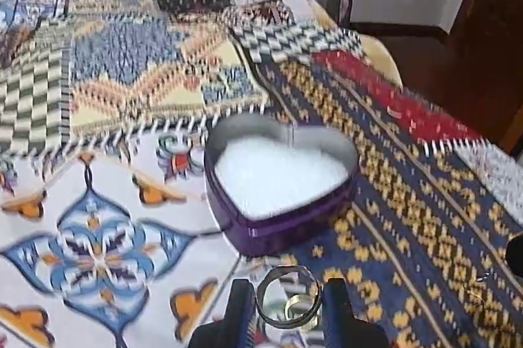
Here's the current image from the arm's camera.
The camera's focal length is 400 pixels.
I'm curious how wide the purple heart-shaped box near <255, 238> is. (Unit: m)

0.088 m

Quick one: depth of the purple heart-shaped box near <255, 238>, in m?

0.218 m

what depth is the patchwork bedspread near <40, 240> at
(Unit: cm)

19.7 cm

